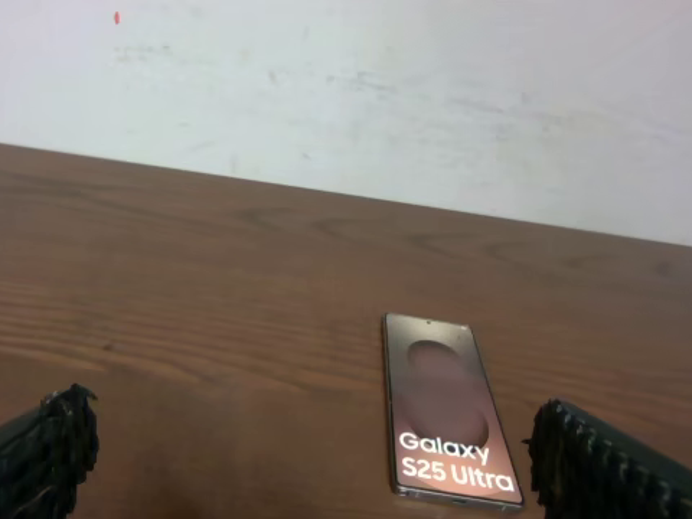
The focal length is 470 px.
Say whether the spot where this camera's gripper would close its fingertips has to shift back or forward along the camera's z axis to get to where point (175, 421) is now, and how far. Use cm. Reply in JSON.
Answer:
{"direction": "forward", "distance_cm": 18.2}

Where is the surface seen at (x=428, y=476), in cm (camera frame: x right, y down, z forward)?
(4.9, 12.9, 28.1)

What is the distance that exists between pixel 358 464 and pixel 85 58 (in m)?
0.511

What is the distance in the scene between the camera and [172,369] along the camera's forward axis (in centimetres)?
31.1

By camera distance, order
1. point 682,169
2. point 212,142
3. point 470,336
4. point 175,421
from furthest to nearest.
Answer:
point 682,169 → point 212,142 → point 470,336 → point 175,421

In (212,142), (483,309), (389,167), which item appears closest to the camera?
(483,309)

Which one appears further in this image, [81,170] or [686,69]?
[686,69]

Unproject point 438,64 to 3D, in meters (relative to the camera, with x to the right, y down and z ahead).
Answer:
(0.106, -0.226, 0.549)

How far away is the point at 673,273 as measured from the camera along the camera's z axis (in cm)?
62.3

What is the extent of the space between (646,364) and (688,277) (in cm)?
25.9

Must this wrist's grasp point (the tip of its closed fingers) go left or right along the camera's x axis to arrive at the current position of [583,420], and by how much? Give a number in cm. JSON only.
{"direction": "right", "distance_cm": 5.0}

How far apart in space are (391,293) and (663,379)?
0.245 metres

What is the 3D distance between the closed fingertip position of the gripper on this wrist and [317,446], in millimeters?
208

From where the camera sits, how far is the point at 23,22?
18.86 inches

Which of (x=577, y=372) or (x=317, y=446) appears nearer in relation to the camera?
(x=317, y=446)

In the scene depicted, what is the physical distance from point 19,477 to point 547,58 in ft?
2.052

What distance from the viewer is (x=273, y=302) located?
1.301ft

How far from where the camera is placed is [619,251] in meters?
0.652

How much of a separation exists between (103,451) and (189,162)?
405 mm

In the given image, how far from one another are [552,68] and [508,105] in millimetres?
62

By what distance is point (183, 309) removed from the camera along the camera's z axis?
36.5cm

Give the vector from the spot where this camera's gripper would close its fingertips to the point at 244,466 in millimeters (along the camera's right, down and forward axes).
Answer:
(-51, 85, 169)

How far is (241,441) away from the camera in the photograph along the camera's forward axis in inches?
10.87

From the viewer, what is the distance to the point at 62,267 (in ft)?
1.231

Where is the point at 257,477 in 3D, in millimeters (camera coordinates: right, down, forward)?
(-50, 123, 260)

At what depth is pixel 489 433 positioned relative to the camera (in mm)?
321
